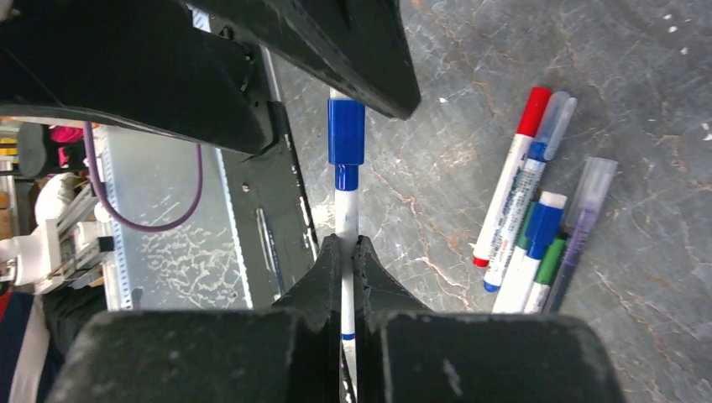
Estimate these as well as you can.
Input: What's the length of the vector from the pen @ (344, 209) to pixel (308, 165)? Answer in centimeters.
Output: 23.2 centimeters
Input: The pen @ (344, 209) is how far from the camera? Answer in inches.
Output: 5.4 inches or so.
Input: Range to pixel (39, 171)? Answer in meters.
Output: Around 1.767 meters.
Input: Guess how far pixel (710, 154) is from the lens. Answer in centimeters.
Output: Somewhere near 18.5 centimeters.
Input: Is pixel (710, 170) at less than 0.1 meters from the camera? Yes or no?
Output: No.
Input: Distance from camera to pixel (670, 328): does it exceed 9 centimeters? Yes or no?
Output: Yes.
